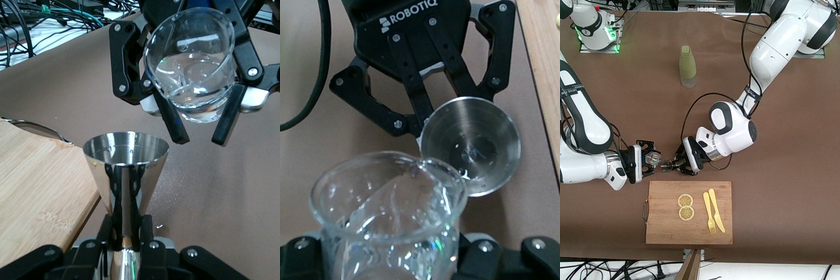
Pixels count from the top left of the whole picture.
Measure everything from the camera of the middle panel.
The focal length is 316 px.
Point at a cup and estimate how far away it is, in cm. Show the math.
Position in the image: (473, 145)
Opposite edges: (434, 111), (513, 175)
Apparent size = sqrt((513 - 434)^2 + (175 - 111)^2) = 102 px
Physical size ≈ 5.7 cm
Distance from the camera = focal length * physical size / apparent size = 316 * 5.7 / 102 = 17.7 cm
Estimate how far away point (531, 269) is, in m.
0.10
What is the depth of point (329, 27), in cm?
23.1
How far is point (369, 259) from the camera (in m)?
0.11
